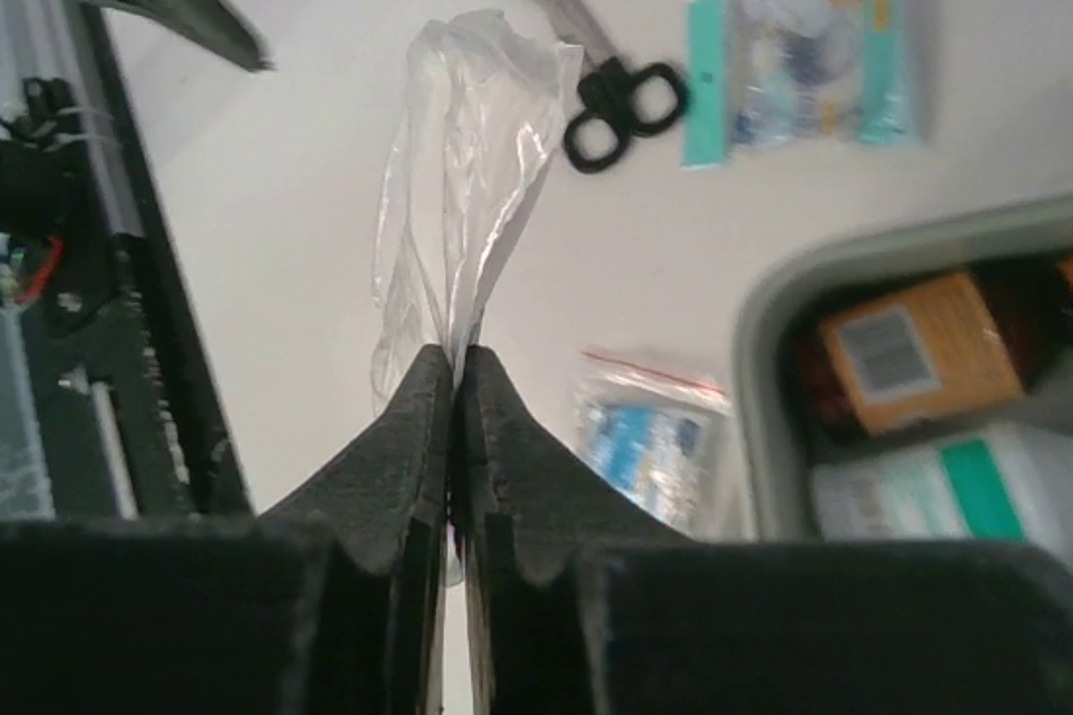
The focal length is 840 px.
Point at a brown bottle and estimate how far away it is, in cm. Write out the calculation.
Location: (939, 348)
Opposite edges: (953, 272), (989, 405)
Span in pixels = √((989 - 953)² + (405 - 272)²) = 138 px
Real span ≈ 4.3 cm
Depth = focal length × real span / span in pixels = 840 × 4.3 / 138 = 26.2 cm
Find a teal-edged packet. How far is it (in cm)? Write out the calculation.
Location: (802, 51)
Opposite edges: (691, 79), (913, 65)
Span in pixels = √((913 - 691)² + (79 - 65)²) = 222 px
Real span ≈ 8.8 cm
Depth = focal length × real span / span in pixels = 840 × 8.8 / 222 = 33.3 cm
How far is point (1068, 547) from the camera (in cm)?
24.1
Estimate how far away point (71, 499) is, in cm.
53.5
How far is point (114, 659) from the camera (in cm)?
3.1
